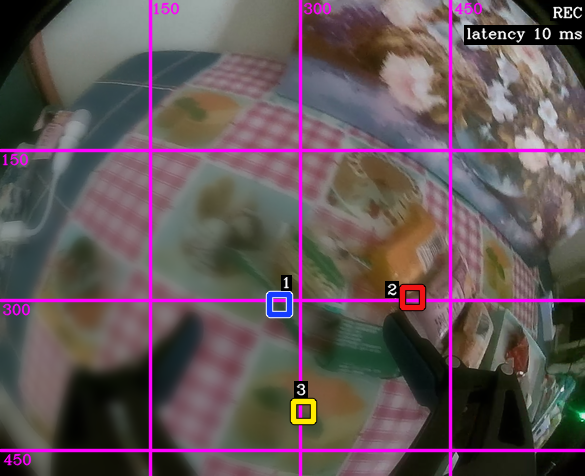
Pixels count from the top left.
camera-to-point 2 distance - 169mm
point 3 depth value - 148mm
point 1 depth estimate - 131mm
